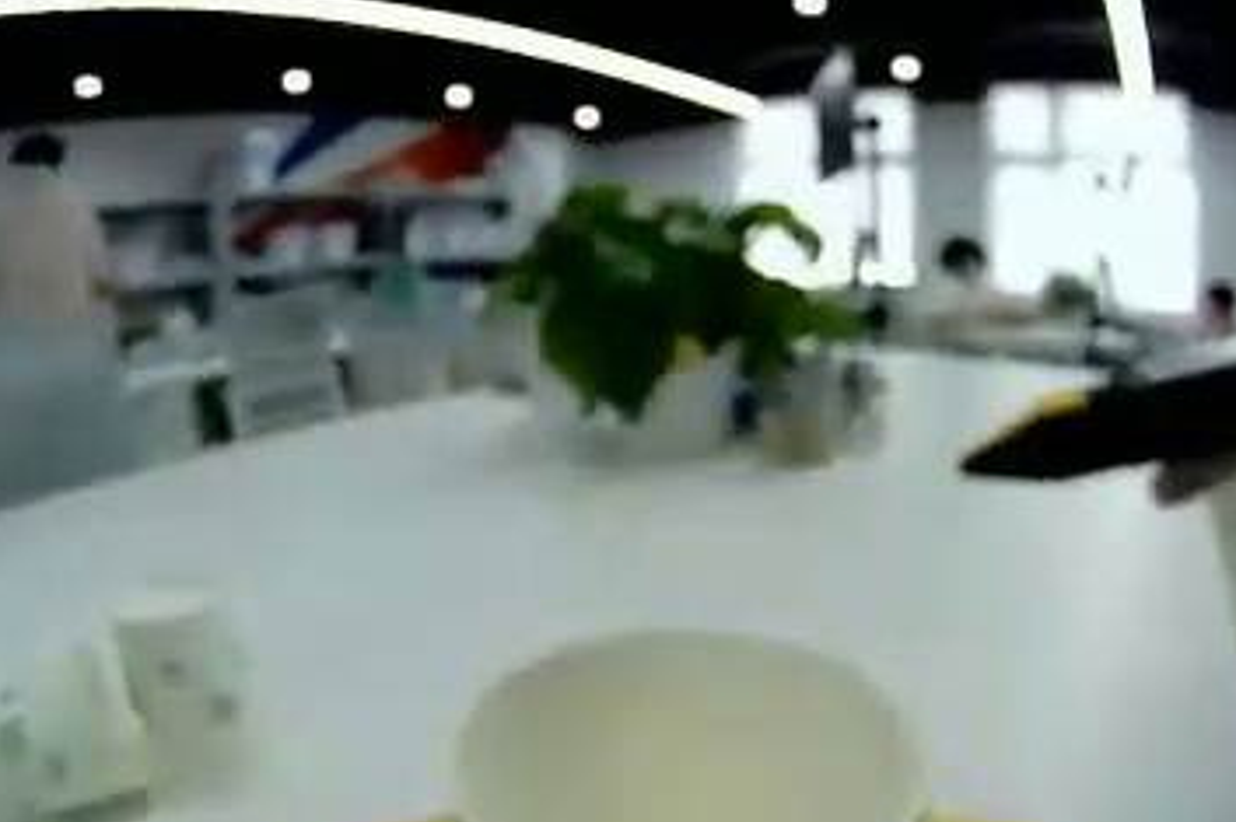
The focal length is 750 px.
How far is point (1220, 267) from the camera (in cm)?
391.0
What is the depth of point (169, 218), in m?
3.942
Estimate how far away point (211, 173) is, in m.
4.137
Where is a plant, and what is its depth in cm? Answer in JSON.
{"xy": [639, 292], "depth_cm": 68.5}
